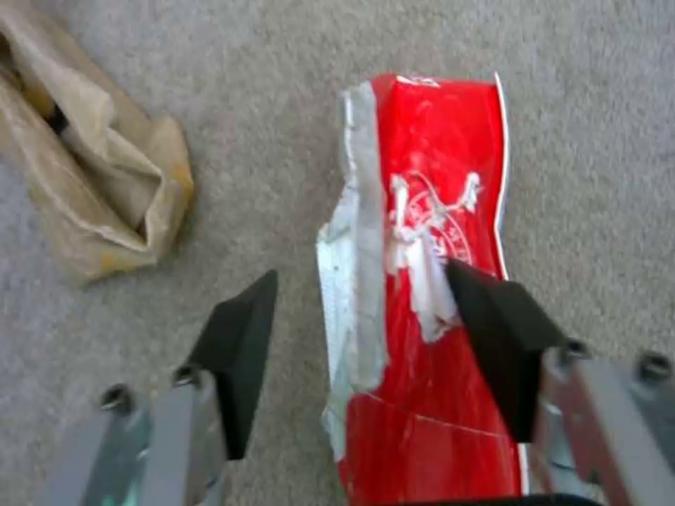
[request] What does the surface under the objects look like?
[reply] It is a grey surface with a fine, speckled texture.
[request] distance between the surface at (159, 301) and the spot at pixel (429, 281)?
[reply] 126 millimetres
[request] Which lies at a shorter distance from the camera: the spot at pixel (429, 281) or the surface at (669, 144)?
[reply] the spot at pixel (429, 281)
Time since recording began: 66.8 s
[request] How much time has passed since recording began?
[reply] 66.8 seconds
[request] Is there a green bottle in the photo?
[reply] No, there is no green bottle in view.
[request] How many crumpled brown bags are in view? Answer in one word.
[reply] One
